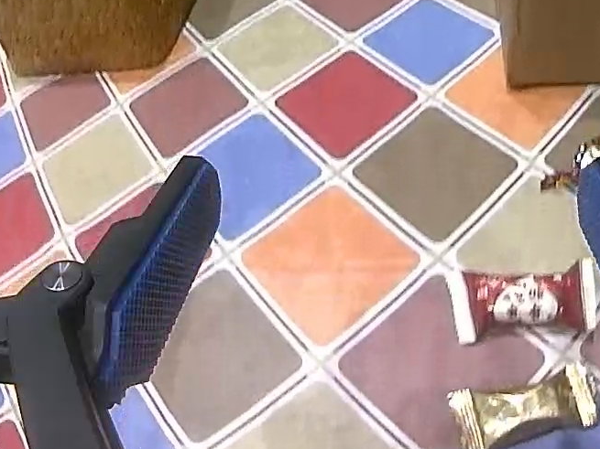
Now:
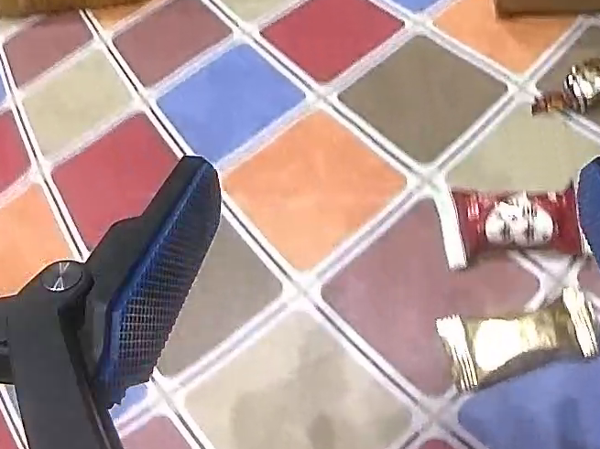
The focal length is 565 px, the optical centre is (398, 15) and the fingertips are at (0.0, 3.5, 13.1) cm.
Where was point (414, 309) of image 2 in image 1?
[426, 382]
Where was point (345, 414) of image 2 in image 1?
out of view
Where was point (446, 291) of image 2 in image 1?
[456, 366]
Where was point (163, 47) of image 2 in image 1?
[180, 114]
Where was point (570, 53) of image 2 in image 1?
[579, 125]
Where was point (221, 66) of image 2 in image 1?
[237, 137]
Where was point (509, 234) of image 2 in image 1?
[516, 314]
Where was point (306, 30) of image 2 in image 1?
[320, 102]
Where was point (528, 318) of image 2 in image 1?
[533, 391]
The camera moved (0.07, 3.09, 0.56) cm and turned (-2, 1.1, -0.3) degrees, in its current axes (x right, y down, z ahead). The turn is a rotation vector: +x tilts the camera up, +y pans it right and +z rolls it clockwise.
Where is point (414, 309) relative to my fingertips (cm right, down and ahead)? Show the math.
Same point in image 1: (426, 382)
Lens distortion: too large to triangulate
Depth ≈ 19.8 cm
Right of the camera ≈ 0.6 cm
Down from the camera ≈ 11.4 cm
From the fingertips = (right, down, depth) - fingertips = (0.6, 11.4, 19.8) - (0.0, 3.5, 13.1) = (0.6, 7.9, 6.7) cm
Between the fingers? no
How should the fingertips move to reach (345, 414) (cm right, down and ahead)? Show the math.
Same point in image 1: out of view, so can't triangulate
Depth ≈ 16.6 cm
Right of the camera ≈ -1.9 cm
Down from the camera ≈ 14.4 cm
From the fingertips = (right, down, depth) - fingertips = (-1.9, 14.4, 16.6) - (0.0, 3.5, 13.1) = (-1.9, 10.9, 3.5) cm
Between the fingers? no
